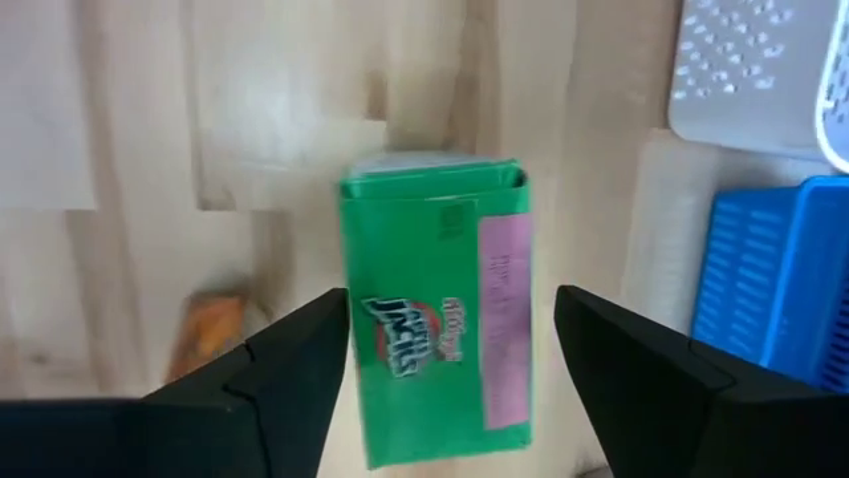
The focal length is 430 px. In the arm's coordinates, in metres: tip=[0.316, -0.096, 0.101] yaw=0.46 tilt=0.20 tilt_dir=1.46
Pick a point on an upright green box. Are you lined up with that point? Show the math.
Upright green box: at (431, 319)
Spot straight below the gripper: (464, 308)
Offset right in the picture ≈ -0.010 m
Offset up in the picture ≈ 0.003 m
Picture right, in the arm's axes = (cos(yaw), sin(yaw)) = (cos(0.46), sin(0.46)) = (0.896, 0.444)
Picture up, in the arm's axes = (-sin(yaw), cos(yaw)) = (-0.444, 0.896)
Move = offset right × picture right + offset up × picture up = -0.010 × (0.896, 0.444) + 0.003 × (-0.444, 0.896) = (-0.010, -0.002) m
New position = tip + move = (0.316, -0.096) + (-0.010, -0.002) = (0.306, -0.098) m
Distance to move = √((-0.010)² + (-0.002)²) = 0.010 m
Lined up (within 0.02 m)? 0.010 < 0.02, so yes
